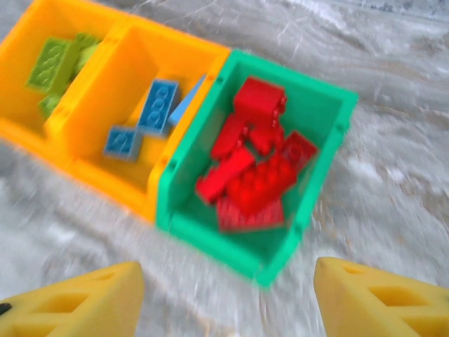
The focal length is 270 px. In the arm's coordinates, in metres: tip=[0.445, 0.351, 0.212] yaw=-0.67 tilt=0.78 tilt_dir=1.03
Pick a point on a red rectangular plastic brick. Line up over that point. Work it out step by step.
Red rectangular plastic brick: pixel (211, 186)
Where the gripper would land: (251, 265)
Error right in the picture ≈ -0.036 m
Error up in the picture ≈ 0.074 m
Picture right, in the arm's axes = (cos(yaw), sin(yaw)) = (cos(-0.67), sin(-0.67)) = (0.784, -0.621)
Picture up, in the arm's axes = (-sin(yaw), cos(yaw)) = (0.621, 0.784)
Move = error right × picture right + error up × picture up = -0.036 × (0.784, -0.621) + 0.074 × (0.621, 0.784) = (0.018, 0.080) m
Goal = tip + move = (0.445, 0.351) + (0.018, 0.080) = (0.463, 0.431) m
Length of the move = √(0.018² + 0.080²) = 0.082 m
Lined up already (within 0.02 m)? 0.082 ≥ 0.02, so no
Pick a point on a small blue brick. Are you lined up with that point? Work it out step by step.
Small blue brick: pixel (164, 95)
Where the gripper would land: (251, 265)
Error right in the picture ≈ -0.093 m
Error up in the picture ≈ 0.190 m
Picture right, in the arm's axes = (cos(yaw), sin(yaw)) = (cos(-0.67), sin(-0.67)) = (0.784, -0.621)
Picture up, in the arm's axes = (-sin(yaw), cos(yaw)) = (0.621, 0.784)
Move = error right × picture right + error up × picture up = -0.093 × (0.784, -0.621) + 0.190 × (0.621, 0.784) = (0.045, 0.207) m
Goal = tip + move = (0.445, 0.351) + (0.045, 0.207) = (0.490, 0.558) m
Length of the move = √(0.045² + 0.207²) = 0.212 m
Lined up (within 0.02 m)? 0.212 ≥ 0.02, so no
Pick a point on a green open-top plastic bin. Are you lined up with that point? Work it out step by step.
Green open-top plastic bin: pixel (320, 108)
Where the gripper would land: (251, 265)
Error right in the picture ≈ 0.070 m
Error up in the picture ≈ 0.134 m
Picture right, in the arm's axes = (cos(yaw), sin(yaw)) = (cos(-0.67), sin(-0.67)) = (0.784, -0.621)
Picture up, in the arm's axes = (-sin(yaw), cos(yaw)) = (0.621, 0.784)
Move = error right × picture right + error up × picture up = 0.070 × (0.784, -0.621) + 0.134 × (0.621, 0.784) = (0.138, 0.062) m
Goal = tip + move = (0.445, 0.351) + (0.138, 0.062) = (0.583, 0.413) m
Length of the move = √(0.138² + 0.062²) = 0.151 m
Lined up (within 0.02 m)? 0.151 ≥ 0.02, so no
